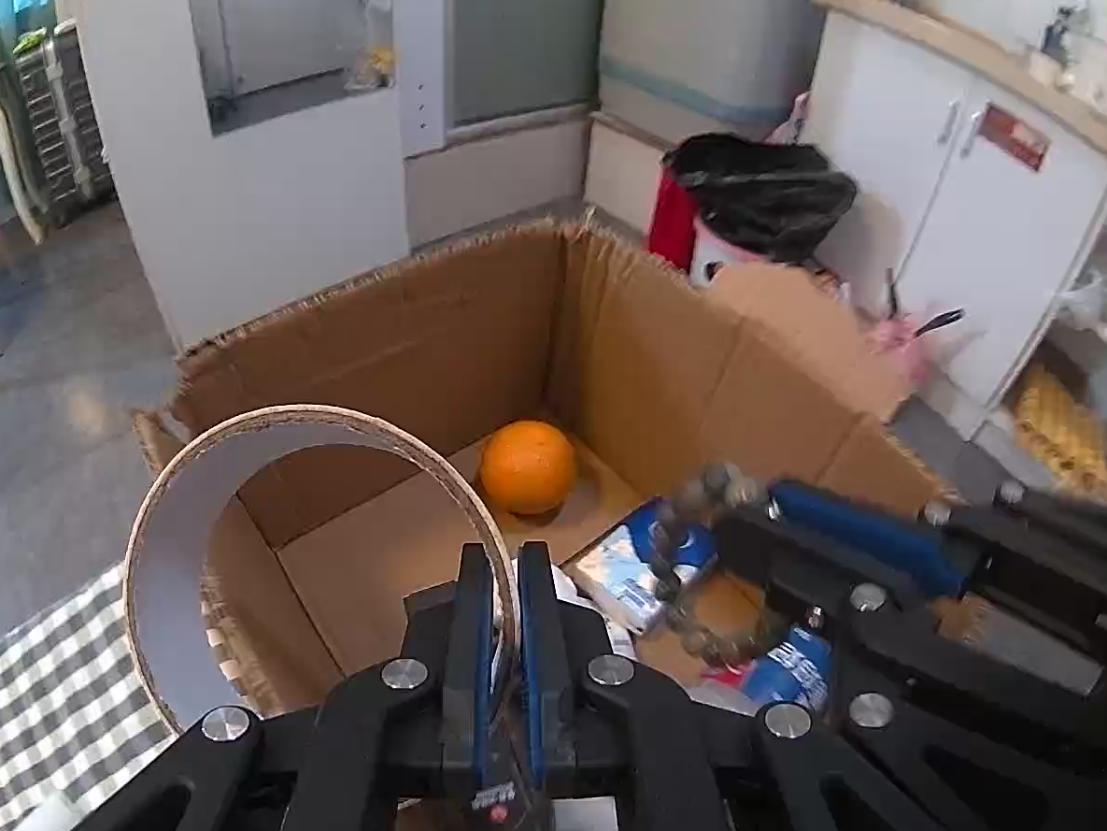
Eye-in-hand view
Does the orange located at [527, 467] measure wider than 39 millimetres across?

Yes.

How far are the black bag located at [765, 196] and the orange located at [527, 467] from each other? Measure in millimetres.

893

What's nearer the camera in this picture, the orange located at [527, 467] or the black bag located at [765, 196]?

orange

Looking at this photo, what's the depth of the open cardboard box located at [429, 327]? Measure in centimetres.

29.6

